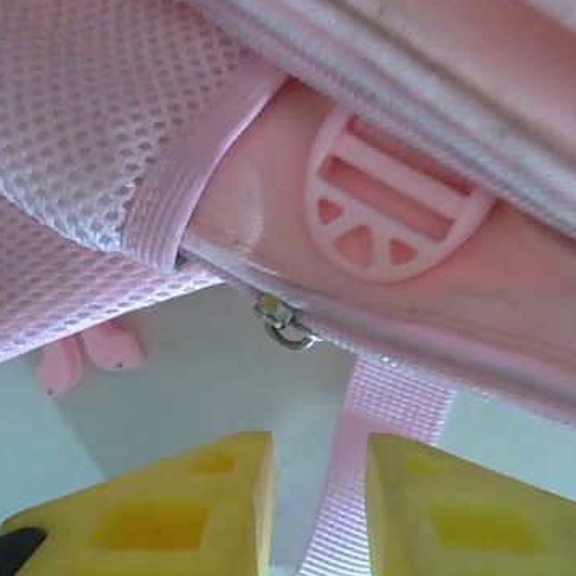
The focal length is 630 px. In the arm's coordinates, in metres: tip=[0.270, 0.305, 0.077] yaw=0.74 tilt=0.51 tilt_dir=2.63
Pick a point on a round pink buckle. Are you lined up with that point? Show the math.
Round pink buckle: at (390, 206)
Going straight down, the gripper lands at: (358, 391)
Gap right in the picture ≈ 0.009 m
Gap up in the picture ≈ 0.039 m
Picture right, in the arm's axes = (cos(yaw), sin(yaw)) = (cos(0.74), sin(0.74)) = (0.738, 0.674)
Picture up, in the arm's axes = (-sin(yaw), cos(yaw)) = (-0.674, 0.738)
Move = gap right × picture right + gap up × picture up = 0.009 × (0.738, 0.674) + 0.039 × (-0.674, 0.738) = (-0.020, 0.035) m
Target = tip + move = (0.270, 0.305) + (-0.020, 0.035) = (0.250, 0.340) m
Distance to move = √((-0.020)² + 0.035²) = 0.040 m
Lined up (within 0.02 m)? 0.040 ≥ 0.02, so no
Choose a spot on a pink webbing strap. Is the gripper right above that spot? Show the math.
Pink webbing strap: at (390, 406)
Going straight down, the gripper lands at: (358, 391)
Gap right in the picture ≈ 0.007 m
Gap up in the picture ≈ -0.003 m
Picture right, in the arm's axes = (cos(yaw), sin(yaw)) = (cos(0.74), sin(0.74)) = (0.738, 0.674)
Picture up, in the arm's axes = (-sin(yaw), cos(yaw)) = (-0.674, 0.738)
Move = gap right × picture right + gap up × picture up = 0.007 × (0.738, 0.674) + (-0.003) × (-0.674, 0.738) = (0.007, 0.003) m
Target = tip + move = (0.270, 0.305) + (0.007, 0.003) = (0.277, 0.308) m
Distance to move = √(0.007² + 0.003²) = 0.008 m
Lined up (within 0.02 m)? 0.008 < 0.02, so yes
